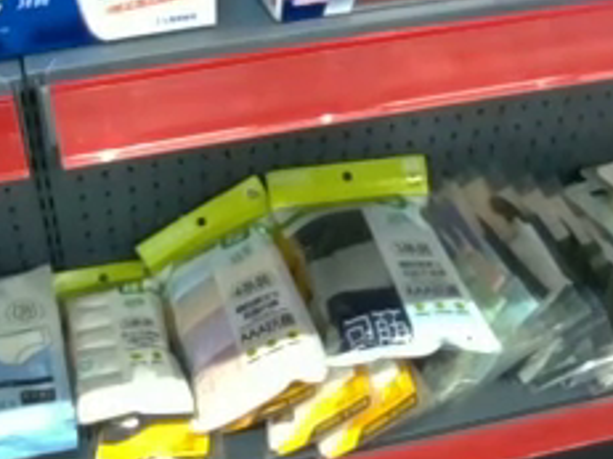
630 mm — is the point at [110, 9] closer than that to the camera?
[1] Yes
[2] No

[1] Yes

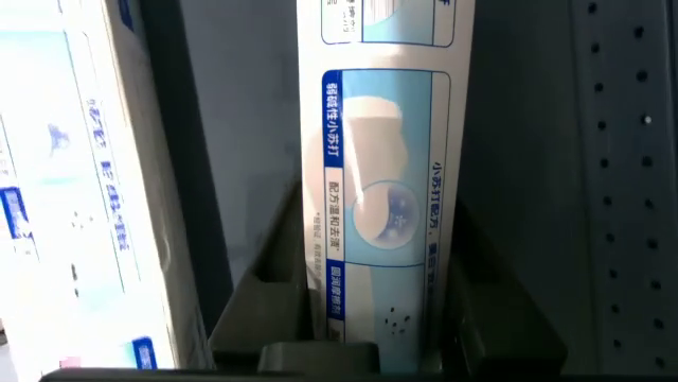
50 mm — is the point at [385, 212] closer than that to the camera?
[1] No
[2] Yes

[1] No

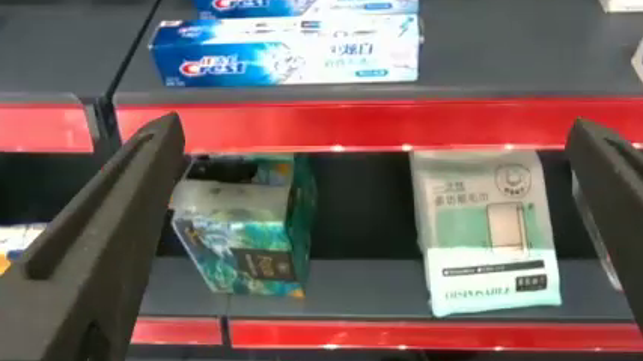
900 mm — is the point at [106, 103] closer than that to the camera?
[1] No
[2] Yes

[2] Yes

